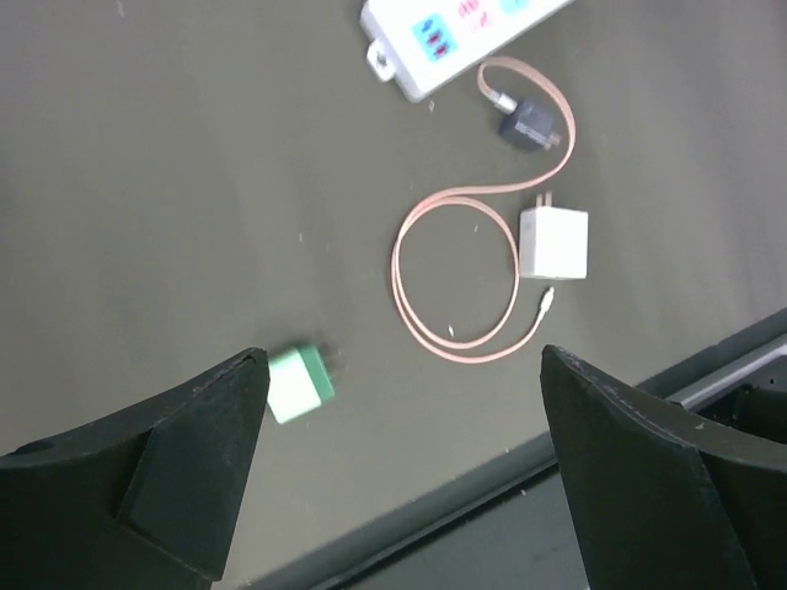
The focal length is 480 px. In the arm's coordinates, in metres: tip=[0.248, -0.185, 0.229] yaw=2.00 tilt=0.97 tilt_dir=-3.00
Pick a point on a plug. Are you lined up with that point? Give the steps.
Plug: at (529, 128)
Going straight down, the gripper lands at: (292, 333)
Error right in the picture ≈ 0.187 m
Error up in the picture ≈ 0.168 m
Picture right, in the arm's axes = (cos(yaw), sin(yaw)) = (cos(2.00), sin(2.00)) = (-0.416, 0.909)
Picture up, in the arm's axes = (-sin(yaw), cos(yaw)) = (-0.909, -0.416)
Move = error right × picture right + error up × picture up = 0.187 × (-0.416, 0.909) + 0.168 × (-0.909, -0.416) = (-0.231, 0.100) m
Goal = tip + move = (0.248, -0.185) + (-0.231, 0.100) = (0.017, -0.085) m
Distance to move = √((-0.231)² + 0.100²) = 0.252 m
Lined up (within 0.02 m)? 0.252 ≥ 0.02, so no
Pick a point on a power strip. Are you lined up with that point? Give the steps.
Power strip: at (427, 42)
Going straight down, the gripper lands at: (292, 333)
Error right in the picture ≈ 0.093 m
Error up in the picture ≈ 0.220 m
Picture right, in the arm's axes = (cos(yaw), sin(yaw)) = (cos(2.00), sin(2.00)) = (-0.416, 0.909)
Picture up, in the arm's axes = (-sin(yaw), cos(yaw)) = (-0.909, -0.416)
Move = error right × picture right + error up × picture up = 0.093 × (-0.416, 0.909) + 0.220 × (-0.909, -0.416) = (-0.239, -0.007) m
Goal = tip + move = (0.248, -0.185) + (-0.239, -0.007) = (0.009, -0.192) m
Distance to move = √((-0.239)² + (-0.007)²) = 0.239 m
Lined up (within 0.02 m)? 0.239 ≥ 0.02, so no
